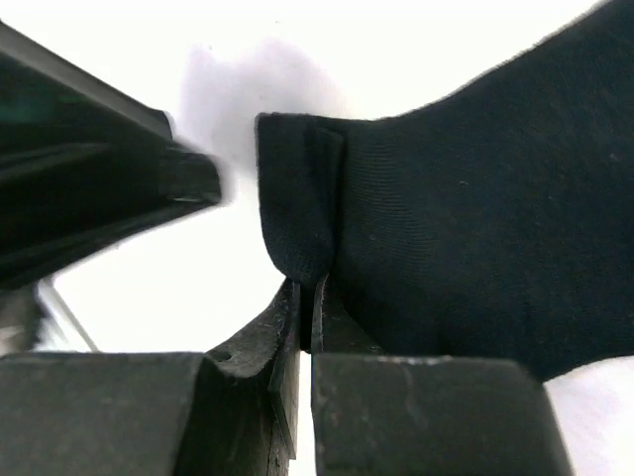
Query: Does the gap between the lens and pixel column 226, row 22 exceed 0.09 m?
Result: yes
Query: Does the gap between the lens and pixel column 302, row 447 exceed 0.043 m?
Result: yes
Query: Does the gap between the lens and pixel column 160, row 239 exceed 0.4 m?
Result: no
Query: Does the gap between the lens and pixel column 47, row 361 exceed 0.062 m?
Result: no
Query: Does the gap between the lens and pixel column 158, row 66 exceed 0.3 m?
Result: no
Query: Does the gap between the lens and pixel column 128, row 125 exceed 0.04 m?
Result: yes
